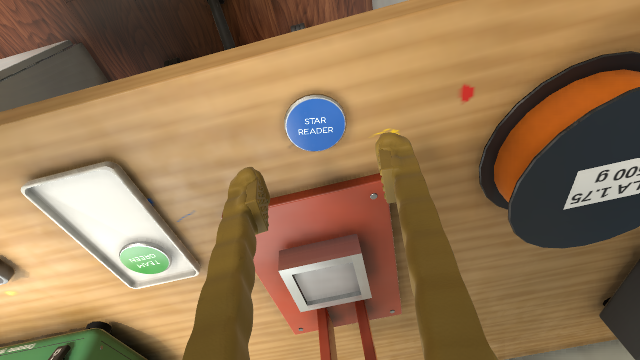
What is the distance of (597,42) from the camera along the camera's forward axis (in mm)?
213

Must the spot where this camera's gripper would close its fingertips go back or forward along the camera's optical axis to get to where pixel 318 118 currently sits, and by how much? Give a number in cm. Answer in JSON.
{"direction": "forward", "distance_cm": 5.1}

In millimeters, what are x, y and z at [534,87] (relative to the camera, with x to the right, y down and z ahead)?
(163, -70, 230)

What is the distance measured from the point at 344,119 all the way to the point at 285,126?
45mm

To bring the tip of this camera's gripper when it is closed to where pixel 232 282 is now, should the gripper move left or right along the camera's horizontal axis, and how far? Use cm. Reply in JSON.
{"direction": "left", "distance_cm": 2.7}

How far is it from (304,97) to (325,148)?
45 millimetres

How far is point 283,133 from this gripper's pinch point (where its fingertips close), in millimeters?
76

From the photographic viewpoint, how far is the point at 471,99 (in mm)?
231

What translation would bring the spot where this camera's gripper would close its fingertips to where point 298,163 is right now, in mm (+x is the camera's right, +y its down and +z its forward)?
(-19, -9, 82)

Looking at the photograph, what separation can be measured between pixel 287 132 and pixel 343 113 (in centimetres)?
4.5

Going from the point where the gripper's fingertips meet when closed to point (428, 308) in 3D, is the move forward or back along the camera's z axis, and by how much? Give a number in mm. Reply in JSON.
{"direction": "back", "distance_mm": 107}

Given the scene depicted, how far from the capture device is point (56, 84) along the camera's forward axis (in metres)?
0.813

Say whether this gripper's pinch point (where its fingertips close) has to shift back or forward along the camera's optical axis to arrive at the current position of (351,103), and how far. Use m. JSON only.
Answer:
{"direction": "forward", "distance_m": 0.052}

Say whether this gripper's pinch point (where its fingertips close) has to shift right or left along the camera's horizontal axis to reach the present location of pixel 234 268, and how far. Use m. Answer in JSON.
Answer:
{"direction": "left", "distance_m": 0.029}

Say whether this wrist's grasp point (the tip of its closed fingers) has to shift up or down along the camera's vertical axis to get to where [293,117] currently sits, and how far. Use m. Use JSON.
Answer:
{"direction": "up", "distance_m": 0.041}

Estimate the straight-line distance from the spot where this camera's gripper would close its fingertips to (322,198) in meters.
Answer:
0.095

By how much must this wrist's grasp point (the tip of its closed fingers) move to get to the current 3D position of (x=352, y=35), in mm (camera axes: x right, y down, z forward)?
(21, -89, 23)

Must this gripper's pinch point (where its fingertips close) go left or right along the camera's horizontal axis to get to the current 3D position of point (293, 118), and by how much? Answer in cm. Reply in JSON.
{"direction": "left", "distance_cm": 2.0}

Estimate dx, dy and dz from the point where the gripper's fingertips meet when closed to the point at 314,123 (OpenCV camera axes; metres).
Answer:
(-0.005, -0.038, 0.054)

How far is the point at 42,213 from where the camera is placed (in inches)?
10.44
